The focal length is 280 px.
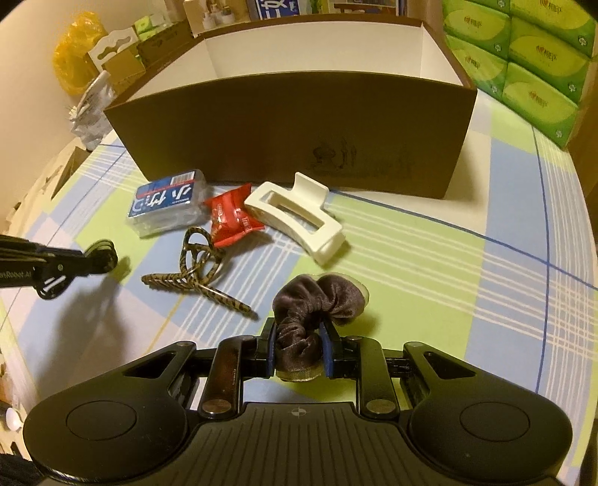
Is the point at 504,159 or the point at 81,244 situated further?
the point at 81,244

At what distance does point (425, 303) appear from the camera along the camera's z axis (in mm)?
193

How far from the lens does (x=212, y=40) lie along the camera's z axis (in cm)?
33.4

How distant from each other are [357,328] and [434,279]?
2.91 inches

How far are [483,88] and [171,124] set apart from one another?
0.48 m

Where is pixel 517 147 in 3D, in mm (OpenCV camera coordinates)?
(292, -146, 261)

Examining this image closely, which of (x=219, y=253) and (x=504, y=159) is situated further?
(x=504, y=159)

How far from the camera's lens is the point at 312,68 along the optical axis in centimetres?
36.5

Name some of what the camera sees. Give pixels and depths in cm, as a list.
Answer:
- box (299, 138): 21.6 cm
- brown velvet scrunchie (317, 303): 13.1 cm

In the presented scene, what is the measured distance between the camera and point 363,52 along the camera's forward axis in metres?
0.32

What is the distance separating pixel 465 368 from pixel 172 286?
0.23 metres

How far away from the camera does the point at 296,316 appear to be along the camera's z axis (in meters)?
0.13

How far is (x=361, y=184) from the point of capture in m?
0.25

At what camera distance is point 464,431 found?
1.66 inches

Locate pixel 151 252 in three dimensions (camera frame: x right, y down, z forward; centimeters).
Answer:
(-14.8, -0.5, 25.4)

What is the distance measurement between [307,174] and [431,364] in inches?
8.27

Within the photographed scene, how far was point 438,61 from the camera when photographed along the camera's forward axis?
0.22 metres

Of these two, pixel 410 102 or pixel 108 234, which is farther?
pixel 108 234
